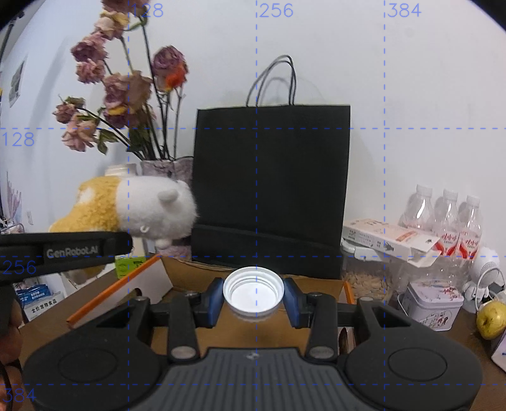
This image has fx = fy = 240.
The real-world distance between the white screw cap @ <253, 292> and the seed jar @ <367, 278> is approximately twenty-eight centimetres.
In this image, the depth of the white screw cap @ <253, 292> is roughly thirteen centimetres.
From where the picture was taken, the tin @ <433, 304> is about twenty-eight centimetres away.
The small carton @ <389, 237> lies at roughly thirty centimetres from the camera.
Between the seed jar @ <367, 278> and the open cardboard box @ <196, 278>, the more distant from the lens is the open cardboard box.
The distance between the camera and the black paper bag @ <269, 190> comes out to thirty-five centimetres.
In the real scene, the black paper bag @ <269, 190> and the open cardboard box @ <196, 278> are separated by twenty centimetres, point to point.
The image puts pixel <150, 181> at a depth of eighteen centimetres.
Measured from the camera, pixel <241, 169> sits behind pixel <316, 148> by five centimetres.
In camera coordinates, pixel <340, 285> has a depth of thirty-four centimetres.
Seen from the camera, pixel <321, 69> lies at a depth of thirty-six centimetres.
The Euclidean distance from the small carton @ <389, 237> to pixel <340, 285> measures eleven centimetres.
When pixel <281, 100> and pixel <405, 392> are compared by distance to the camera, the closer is pixel <405, 392>.
